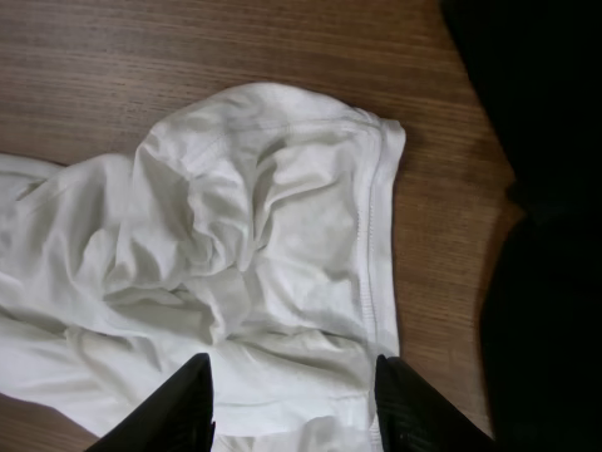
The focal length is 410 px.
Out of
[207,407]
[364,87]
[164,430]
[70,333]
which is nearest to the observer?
[164,430]

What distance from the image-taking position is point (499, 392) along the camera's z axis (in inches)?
9.05

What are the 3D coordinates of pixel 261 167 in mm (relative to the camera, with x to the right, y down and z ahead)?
(-21, -32, 221)

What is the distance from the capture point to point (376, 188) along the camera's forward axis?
8.42 inches

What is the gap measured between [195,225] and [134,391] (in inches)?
4.87

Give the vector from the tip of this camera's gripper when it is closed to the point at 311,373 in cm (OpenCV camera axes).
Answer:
(0.6, 5.0, 13.8)

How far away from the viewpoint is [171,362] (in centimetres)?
25.3

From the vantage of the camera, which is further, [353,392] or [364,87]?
[353,392]

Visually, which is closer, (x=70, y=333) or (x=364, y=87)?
(x=364, y=87)

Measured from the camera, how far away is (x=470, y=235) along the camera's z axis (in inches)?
8.56

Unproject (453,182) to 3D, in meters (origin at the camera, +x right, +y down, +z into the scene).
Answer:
(0.080, -0.023, 0.213)

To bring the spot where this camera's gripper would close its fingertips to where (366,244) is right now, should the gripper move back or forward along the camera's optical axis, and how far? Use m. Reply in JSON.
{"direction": "forward", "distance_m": 0.127}

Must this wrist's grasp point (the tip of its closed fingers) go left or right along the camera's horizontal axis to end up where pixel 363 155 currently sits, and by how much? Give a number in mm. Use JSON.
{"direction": "right", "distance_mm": 32}

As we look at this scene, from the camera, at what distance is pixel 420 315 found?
0.764 ft

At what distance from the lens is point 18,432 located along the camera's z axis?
0.318m

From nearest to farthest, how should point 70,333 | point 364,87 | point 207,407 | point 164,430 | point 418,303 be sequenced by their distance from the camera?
point 164,430 → point 207,407 → point 364,87 → point 418,303 → point 70,333

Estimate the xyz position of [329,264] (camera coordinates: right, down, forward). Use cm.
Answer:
(1.6, 2.1, 22.6)

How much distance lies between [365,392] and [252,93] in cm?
17.9

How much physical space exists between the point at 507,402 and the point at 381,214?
13.1 centimetres

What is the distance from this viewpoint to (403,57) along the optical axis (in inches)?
8.05

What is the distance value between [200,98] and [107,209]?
87 millimetres

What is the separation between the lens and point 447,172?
0.213m

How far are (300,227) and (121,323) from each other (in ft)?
0.412

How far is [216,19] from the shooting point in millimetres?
218

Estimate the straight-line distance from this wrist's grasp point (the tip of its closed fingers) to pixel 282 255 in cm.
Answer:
13.5

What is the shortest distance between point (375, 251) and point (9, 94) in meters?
0.244

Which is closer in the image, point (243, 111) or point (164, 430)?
point (164, 430)
